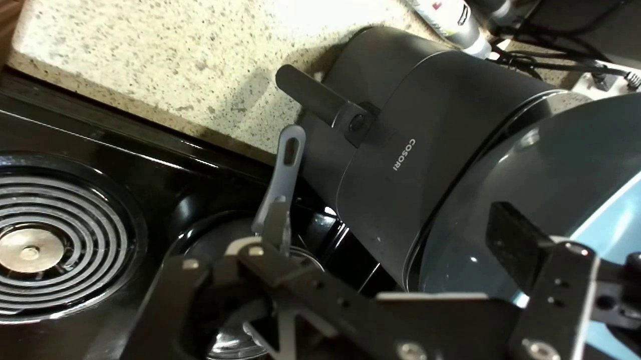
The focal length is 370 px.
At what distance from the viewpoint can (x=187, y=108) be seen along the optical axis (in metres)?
0.467

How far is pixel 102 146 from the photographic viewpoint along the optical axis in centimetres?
39.2

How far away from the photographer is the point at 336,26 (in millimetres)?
497

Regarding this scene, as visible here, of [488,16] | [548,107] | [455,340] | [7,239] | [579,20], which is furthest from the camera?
[488,16]

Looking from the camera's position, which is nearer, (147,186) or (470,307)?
(470,307)

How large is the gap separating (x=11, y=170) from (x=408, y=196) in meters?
0.390

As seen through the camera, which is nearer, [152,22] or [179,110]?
[152,22]

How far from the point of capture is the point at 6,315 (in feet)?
1.430

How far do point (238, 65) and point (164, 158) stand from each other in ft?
0.488

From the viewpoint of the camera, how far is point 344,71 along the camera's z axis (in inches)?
18.81

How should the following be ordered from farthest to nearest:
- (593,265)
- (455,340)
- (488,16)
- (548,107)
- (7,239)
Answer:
(488,16), (7,239), (548,107), (593,265), (455,340)

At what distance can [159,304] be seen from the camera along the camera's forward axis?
0.091 meters

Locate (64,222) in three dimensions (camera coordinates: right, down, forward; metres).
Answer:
(-0.287, 0.047, 0.409)

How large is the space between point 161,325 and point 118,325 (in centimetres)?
54.3

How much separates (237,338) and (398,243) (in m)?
0.287

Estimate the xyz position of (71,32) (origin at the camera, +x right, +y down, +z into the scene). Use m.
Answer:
(-0.260, -0.154, 0.380)

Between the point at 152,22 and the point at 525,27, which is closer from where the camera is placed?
the point at 152,22

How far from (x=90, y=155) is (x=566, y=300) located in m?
0.434

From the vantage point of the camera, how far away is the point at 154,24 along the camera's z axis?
0.408 m

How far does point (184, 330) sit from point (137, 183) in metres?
0.394

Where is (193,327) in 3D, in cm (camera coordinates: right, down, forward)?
(-3.1, 3.5, 8.6)

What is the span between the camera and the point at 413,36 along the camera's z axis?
1.523ft

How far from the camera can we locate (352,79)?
46.0 cm
